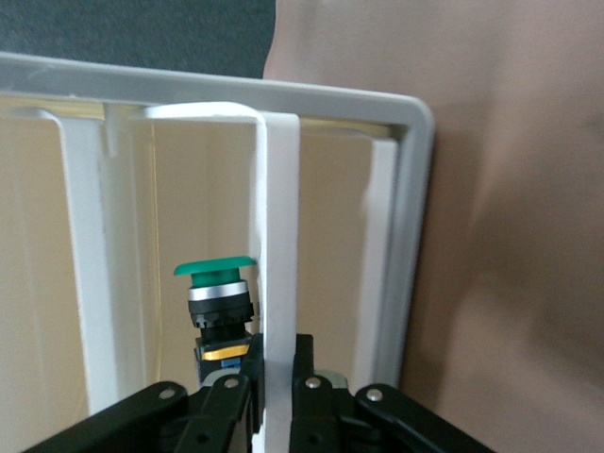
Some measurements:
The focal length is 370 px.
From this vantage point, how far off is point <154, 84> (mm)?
approx. 134mm
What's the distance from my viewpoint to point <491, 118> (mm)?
approx. 152mm
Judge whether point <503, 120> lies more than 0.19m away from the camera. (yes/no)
no
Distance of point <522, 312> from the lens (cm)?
approx. 13.8cm
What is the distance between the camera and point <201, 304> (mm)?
approx. 170mm
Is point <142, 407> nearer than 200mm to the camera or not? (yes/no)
yes
